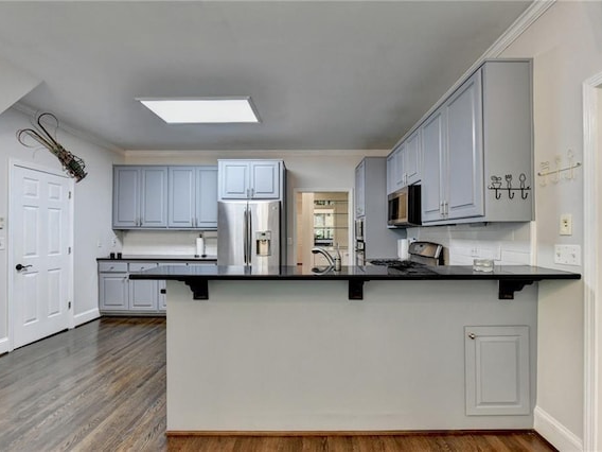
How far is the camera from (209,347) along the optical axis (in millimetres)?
2076

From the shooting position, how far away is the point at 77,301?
4545 mm

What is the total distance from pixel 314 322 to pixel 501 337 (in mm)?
1151

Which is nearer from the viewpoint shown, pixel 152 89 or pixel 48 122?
pixel 152 89

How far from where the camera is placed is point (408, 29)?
7.28ft

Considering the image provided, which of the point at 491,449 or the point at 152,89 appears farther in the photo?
the point at 152,89

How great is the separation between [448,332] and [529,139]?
4.22ft

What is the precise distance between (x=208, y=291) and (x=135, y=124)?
121 inches

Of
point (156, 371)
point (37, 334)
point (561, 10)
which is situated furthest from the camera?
point (37, 334)

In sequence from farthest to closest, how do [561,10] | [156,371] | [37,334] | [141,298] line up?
[141,298], [37,334], [156,371], [561,10]

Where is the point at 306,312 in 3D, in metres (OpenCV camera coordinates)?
(0.04, 0.54, 2.08)

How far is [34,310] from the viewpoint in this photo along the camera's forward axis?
3846 mm

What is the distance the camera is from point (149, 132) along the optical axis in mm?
4495

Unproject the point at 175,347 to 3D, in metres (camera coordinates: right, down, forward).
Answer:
(-0.78, 0.75, 2.08)

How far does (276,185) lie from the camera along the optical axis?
4818 millimetres

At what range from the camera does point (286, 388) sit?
2.07 metres

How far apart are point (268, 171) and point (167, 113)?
1908 mm

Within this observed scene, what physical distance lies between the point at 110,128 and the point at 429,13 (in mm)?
4000

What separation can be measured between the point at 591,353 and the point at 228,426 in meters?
2.03

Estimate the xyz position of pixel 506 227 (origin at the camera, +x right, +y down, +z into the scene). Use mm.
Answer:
(1460, 12, 2374)

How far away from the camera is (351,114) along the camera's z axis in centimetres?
377

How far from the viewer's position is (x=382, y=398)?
206 cm

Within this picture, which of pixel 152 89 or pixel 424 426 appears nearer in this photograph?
pixel 424 426
